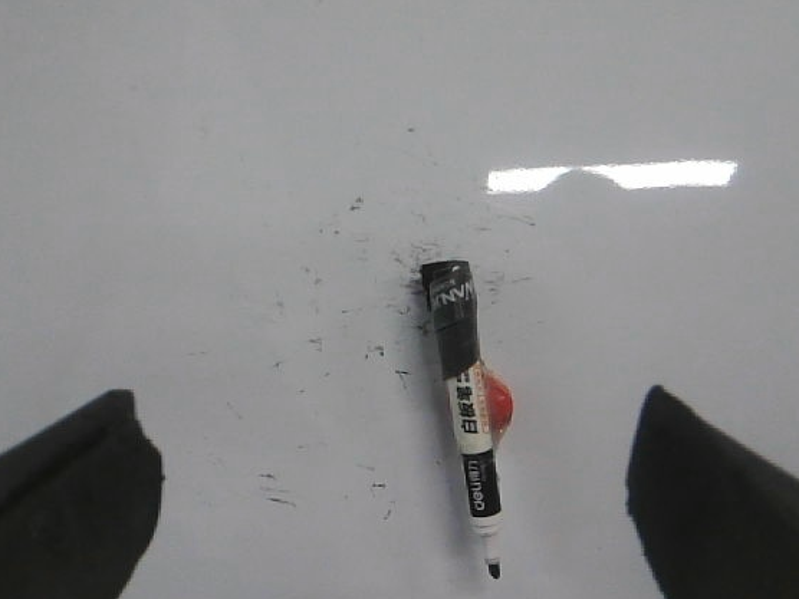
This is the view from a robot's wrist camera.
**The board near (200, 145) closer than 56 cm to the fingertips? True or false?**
true

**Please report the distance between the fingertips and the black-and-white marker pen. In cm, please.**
around 18.5 cm

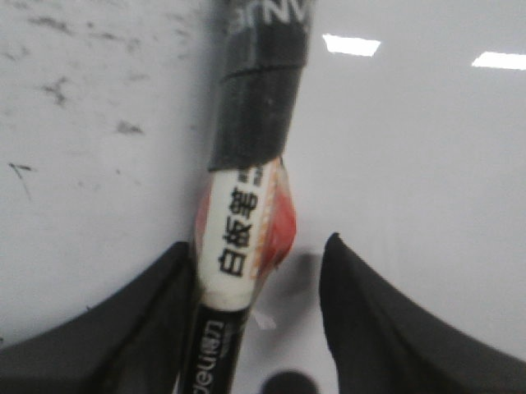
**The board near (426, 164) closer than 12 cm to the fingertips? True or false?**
true

